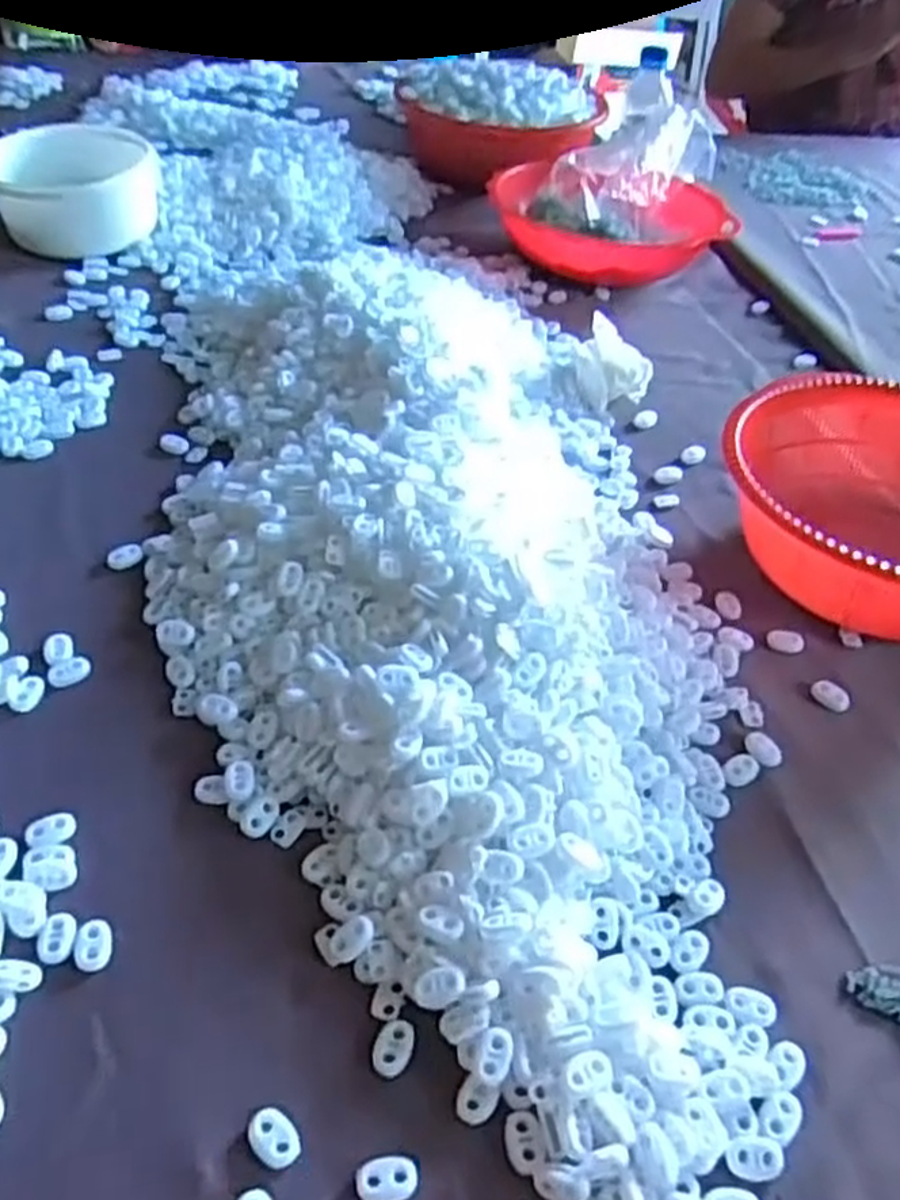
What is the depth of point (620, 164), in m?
1.008
